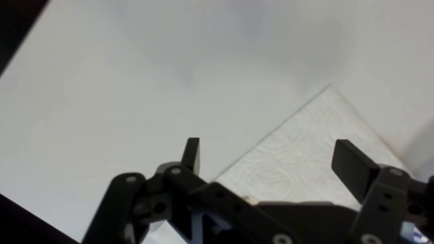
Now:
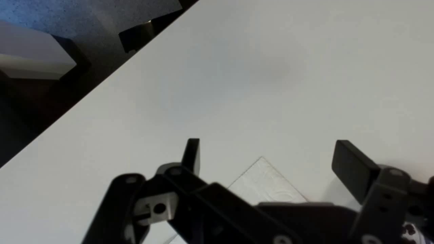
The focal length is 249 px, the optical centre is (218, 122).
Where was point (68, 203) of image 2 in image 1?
[70, 151]
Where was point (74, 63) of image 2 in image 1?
out of view
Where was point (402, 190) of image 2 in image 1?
on the gripper
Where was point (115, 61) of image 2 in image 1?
out of view
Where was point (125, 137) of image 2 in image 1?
[124, 68]
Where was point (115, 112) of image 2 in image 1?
[102, 29]
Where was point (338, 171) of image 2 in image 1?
on the gripper
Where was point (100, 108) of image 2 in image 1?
[78, 24]
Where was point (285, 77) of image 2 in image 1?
out of view
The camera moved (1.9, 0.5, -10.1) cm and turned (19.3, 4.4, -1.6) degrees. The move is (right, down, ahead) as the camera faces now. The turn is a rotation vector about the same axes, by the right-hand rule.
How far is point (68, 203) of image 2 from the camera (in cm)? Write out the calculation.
Match in image 1: (70, 151)
Lens distortion: small
With the camera's turn undone = (70, 151) rotated by (-19.3, -4.4, 1.6) degrees = (23, 242)
Parallax in x = 23 - 68 = -45 px
Pixels from centre = 23 - 218 = -195 px
Depth = (focal length * move right - pixels from centre * move ahead) / parallax = (249 * 1.9 - (-195) * (-10.1)) / (-45) = (473.1 - 1969.5) / (-45) = -1496.4 / (-45) = 33.3 cm
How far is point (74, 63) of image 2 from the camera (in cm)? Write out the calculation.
Match in image 1: out of view, so can't triangulate
Estimated depth ~ 105.2 cm
